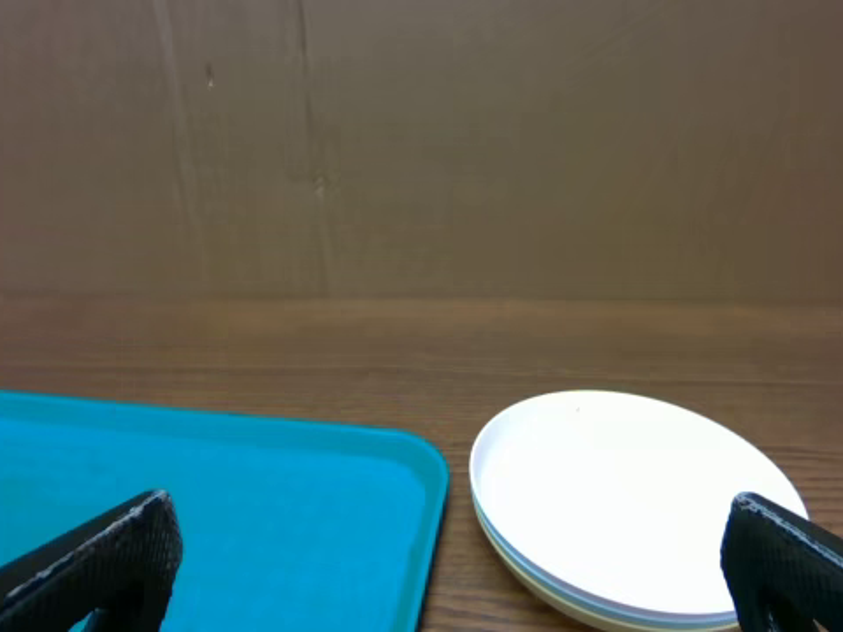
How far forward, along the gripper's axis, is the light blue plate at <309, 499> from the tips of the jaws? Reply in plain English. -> The forward offset of the light blue plate at <309, 499> from the gripper's fingertips along the approach axis is 0.197m.
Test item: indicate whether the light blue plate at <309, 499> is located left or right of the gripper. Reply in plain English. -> The light blue plate at <309, 499> lies to the gripper's left.
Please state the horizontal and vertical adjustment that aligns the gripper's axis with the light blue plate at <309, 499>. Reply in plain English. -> In the end effector's frame, pointing the fingers straight at the light blue plate at <309, 499> calls for a shift of 0.086m to the left and 0.177m down.
